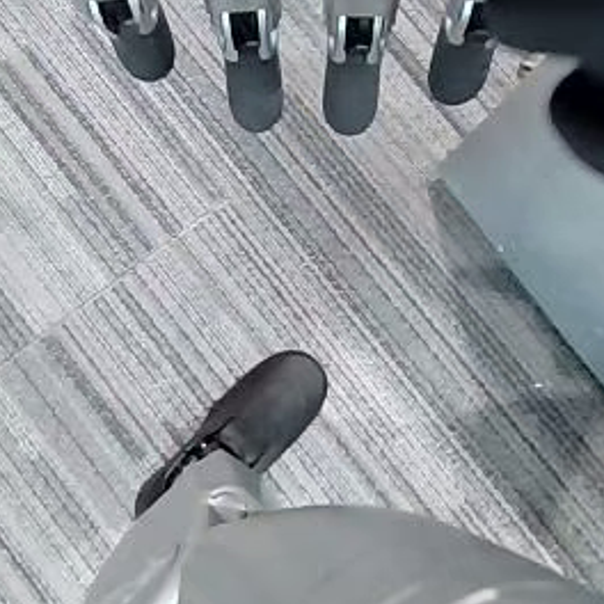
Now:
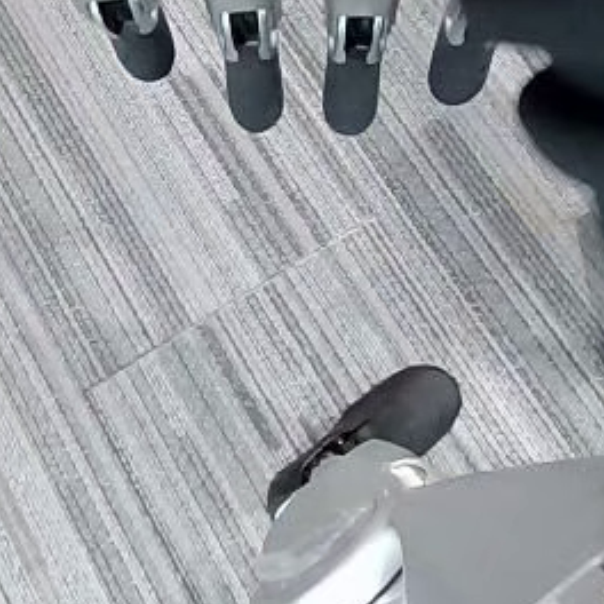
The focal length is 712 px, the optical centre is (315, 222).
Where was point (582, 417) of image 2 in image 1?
[446, 383]
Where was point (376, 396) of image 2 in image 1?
[241, 390]
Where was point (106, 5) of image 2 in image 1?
on the gripper
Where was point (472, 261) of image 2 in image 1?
[329, 238]
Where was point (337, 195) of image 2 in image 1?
[184, 181]
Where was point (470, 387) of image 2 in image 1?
[336, 368]
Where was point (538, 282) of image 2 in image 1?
[396, 252]
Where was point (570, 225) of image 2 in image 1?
[423, 191]
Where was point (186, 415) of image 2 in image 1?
[38, 436]
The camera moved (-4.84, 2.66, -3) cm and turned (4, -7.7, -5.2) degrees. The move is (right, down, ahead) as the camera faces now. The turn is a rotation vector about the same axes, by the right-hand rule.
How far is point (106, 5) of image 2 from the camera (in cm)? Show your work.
Same point in image 1: it moves with the camera, so can't triangulate
Estimated depth ≈ 13.6 cm
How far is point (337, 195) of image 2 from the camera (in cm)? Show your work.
Same point in image 1: (184, 181)
Lens distortion: small
Without the rotation = (184, 181) rotated by (-4, 7.7, 5.2) degrees = (283, 224)
Parallax in x = 283 - 337 = -54 px
Pixels from centre = 283 - 315 = -32 px
Depth = (focal length × move right - pixels from centre × move ahead) / parallax = (712 × (-4.84) - (-32) × (-3)) / (-54) = (-3446.08 - 96) / (-54) = -3542.08 / (-54) = 65.6 cm
